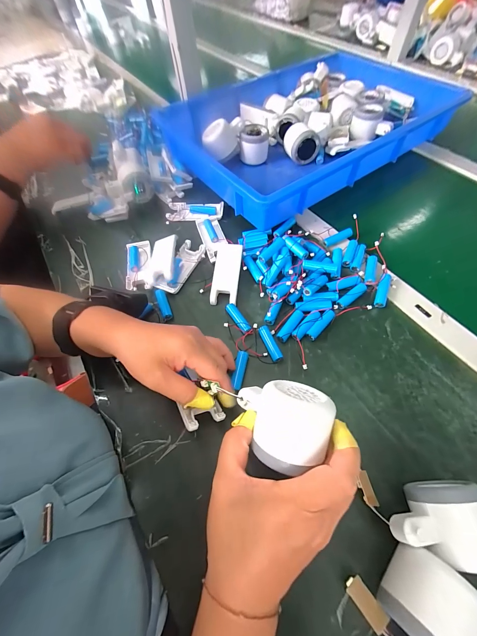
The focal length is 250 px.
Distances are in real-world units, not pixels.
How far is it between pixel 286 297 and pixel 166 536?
30.2cm

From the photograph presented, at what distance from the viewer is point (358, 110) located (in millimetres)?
530

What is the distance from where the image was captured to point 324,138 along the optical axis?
1.662 feet

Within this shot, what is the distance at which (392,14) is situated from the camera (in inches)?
32.02

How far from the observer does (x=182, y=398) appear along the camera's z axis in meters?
0.241

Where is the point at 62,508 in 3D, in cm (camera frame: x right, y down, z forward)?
(-13.8, 14.9, 19.8)

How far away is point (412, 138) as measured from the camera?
1.574ft

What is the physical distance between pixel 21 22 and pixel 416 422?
229.9 centimetres

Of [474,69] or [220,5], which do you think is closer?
[474,69]

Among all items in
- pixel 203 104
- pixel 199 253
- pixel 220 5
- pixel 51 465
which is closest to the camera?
pixel 51 465

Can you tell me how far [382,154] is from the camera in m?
0.449

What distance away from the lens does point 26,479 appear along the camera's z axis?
19.4 centimetres

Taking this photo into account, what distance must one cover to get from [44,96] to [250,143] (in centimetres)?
81.9

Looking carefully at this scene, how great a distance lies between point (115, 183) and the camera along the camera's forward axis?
1.555 ft

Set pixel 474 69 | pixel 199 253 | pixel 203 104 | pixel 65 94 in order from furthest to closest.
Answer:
pixel 65 94 > pixel 474 69 > pixel 203 104 > pixel 199 253

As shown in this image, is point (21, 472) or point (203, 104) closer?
point (21, 472)

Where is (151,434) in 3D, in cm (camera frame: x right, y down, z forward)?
(-10.3, 13.7, 29.9)

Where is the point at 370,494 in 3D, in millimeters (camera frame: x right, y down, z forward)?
(132, 176, 253)

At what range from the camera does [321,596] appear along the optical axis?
0.736ft

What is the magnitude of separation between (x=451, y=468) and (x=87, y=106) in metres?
1.137

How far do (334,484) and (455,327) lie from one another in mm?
299

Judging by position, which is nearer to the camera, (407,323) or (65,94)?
(407,323)

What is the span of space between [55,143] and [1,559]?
2.009 feet
